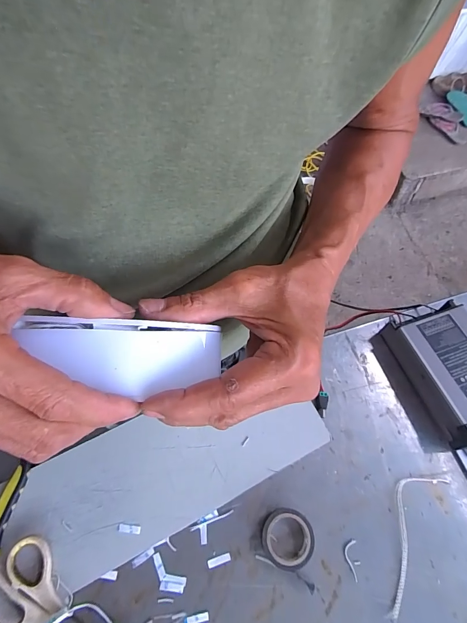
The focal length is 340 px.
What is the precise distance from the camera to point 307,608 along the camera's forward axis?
35.8cm

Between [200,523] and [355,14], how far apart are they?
1.507 ft

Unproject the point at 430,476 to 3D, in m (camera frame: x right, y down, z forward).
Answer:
(0.245, 0.206, 0.420)

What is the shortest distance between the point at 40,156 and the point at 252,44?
0.12m

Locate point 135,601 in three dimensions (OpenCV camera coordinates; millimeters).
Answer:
(-102, 304, 354)

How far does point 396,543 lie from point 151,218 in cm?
43.8

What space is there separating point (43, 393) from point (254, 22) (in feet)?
0.63

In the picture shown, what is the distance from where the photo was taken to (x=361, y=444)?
434 mm

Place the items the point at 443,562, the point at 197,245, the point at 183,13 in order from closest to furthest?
the point at 183,13 < the point at 197,245 < the point at 443,562

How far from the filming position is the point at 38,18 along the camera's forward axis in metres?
0.13

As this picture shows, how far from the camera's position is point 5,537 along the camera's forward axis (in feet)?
1.21

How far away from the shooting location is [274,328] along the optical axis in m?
0.19

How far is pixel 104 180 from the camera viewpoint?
183mm

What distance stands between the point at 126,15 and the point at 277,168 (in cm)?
11.6

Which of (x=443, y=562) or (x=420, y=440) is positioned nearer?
(x=443, y=562)

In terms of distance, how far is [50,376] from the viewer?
158 millimetres

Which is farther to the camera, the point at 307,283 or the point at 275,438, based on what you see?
the point at 275,438

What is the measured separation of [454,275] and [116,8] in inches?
68.61

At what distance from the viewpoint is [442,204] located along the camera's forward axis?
1663mm

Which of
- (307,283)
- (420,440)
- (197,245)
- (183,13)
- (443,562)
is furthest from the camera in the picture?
(420,440)

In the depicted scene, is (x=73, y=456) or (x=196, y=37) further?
(x=73, y=456)

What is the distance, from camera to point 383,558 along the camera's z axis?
379mm

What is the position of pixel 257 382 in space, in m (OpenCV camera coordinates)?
(0.013, 0.038, 0.178)
